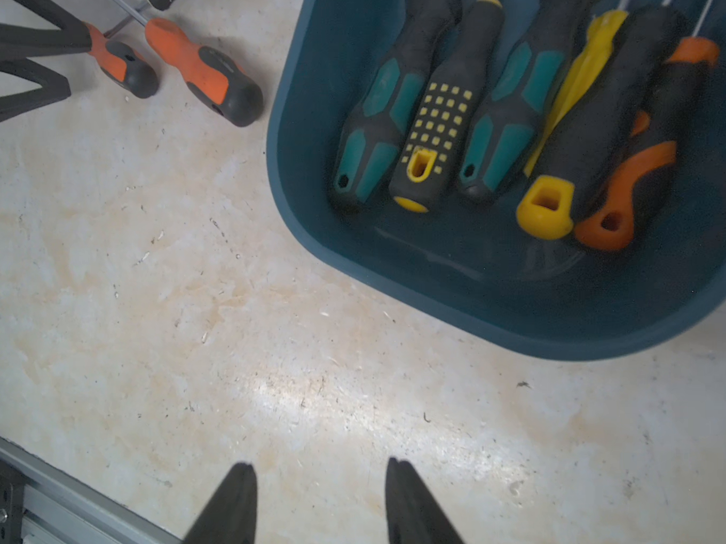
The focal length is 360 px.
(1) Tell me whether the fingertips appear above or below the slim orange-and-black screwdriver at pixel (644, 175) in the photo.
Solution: below
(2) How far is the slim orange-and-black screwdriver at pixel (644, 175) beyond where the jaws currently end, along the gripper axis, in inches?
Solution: 3.0
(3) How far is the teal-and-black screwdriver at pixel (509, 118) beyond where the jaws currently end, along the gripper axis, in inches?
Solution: 3.9
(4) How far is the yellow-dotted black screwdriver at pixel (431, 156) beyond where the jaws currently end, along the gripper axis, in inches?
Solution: 4.2
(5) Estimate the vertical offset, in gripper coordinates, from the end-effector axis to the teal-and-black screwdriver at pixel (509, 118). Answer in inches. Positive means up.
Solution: 2.8
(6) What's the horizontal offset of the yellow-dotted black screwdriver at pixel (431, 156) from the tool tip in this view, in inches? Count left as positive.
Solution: -1.9
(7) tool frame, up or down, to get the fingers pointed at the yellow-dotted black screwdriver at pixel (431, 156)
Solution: up
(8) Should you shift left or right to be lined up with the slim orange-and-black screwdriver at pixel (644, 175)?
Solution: right
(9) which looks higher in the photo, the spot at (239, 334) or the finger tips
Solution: the spot at (239, 334)
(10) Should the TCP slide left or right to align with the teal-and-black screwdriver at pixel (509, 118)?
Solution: right
